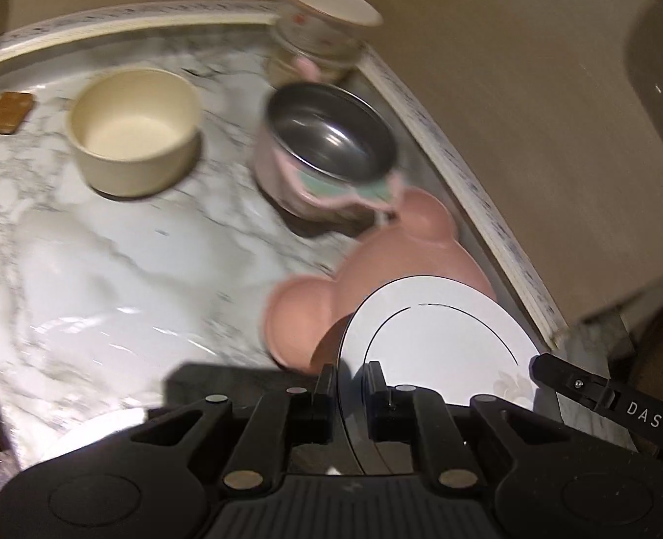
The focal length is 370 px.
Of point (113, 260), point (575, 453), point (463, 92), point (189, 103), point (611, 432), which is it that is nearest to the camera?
point (575, 453)

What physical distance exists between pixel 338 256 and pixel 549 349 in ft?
0.765

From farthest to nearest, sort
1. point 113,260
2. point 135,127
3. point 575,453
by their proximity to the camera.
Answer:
point 135,127 → point 113,260 → point 575,453

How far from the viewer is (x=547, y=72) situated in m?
0.249

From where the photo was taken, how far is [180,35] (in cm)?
32.7

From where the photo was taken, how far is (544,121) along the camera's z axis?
0.270m

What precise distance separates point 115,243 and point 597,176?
39.6 cm

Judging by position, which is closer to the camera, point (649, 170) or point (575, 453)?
point (575, 453)

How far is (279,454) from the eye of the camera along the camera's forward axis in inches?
2.61

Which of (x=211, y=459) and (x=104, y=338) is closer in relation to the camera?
(x=211, y=459)

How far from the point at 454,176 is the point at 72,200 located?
363 mm

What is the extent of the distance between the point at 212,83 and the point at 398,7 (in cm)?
23.0

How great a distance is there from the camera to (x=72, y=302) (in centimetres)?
21.0

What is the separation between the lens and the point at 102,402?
0.192m

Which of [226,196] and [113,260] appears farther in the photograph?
[226,196]

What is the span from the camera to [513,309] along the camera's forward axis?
1.118 feet

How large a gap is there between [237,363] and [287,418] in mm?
173

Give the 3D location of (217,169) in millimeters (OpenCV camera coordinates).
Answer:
(-103, -90, 310)

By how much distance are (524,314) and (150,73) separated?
1.374ft

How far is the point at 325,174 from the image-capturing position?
10.10 inches

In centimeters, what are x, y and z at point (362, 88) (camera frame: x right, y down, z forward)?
(3.5, -21.9, 40.6)

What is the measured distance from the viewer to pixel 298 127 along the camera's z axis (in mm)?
319

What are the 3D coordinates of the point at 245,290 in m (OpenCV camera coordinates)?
(-0.065, 0.016, 0.272)
